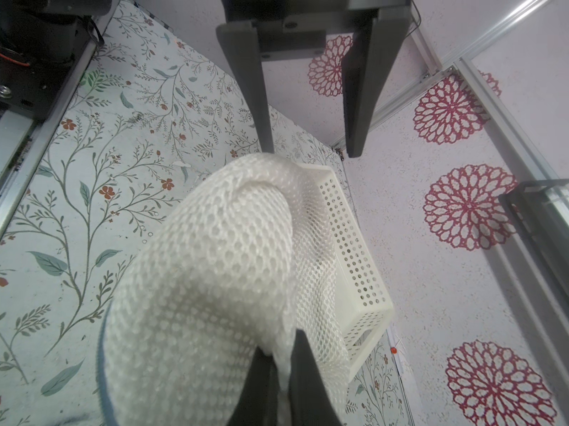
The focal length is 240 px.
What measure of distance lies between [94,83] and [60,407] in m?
0.37

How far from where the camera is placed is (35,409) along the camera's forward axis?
0.20 metres

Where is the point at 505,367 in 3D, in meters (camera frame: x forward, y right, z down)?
(0.504, 0.459, 0.301)

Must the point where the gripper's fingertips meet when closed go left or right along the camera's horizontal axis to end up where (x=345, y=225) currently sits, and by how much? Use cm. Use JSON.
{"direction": "right", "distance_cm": 14.7}

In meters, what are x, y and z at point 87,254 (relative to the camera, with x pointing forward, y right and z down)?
(0.261, -0.217, 0.042)

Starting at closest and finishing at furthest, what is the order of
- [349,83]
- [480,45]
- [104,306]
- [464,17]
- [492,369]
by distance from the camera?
[349,83] < [104,306] < [492,369] < [464,17] < [480,45]

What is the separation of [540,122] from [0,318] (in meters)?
0.93

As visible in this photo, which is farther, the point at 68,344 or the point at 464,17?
the point at 464,17

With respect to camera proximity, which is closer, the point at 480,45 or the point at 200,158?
the point at 200,158

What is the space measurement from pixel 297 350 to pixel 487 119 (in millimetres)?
792

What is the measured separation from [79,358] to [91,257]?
92 millimetres

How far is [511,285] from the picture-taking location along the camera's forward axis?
0.52 m

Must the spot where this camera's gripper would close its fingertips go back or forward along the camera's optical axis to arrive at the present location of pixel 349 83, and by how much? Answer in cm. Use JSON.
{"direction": "forward", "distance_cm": 5.6}

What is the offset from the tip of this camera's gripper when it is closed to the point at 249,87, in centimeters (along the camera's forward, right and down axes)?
(3.5, -2.0, -11.4)

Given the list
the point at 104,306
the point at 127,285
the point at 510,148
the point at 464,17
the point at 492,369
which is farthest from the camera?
the point at 464,17

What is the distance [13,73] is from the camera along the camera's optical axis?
26.6 cm

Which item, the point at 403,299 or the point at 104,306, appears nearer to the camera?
the point at 104,306

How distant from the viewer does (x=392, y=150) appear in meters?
0.79

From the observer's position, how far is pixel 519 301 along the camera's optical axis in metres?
0.51

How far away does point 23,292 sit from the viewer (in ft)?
0.71

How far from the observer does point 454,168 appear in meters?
0.65

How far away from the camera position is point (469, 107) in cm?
65.3

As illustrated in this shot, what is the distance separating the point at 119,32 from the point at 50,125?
0.23 metres

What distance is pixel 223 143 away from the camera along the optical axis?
1.566 feet

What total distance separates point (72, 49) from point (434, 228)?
31.67 inches

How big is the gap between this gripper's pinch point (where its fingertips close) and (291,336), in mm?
21

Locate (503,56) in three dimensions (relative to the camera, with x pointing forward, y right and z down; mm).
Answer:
(615, 570, -380)
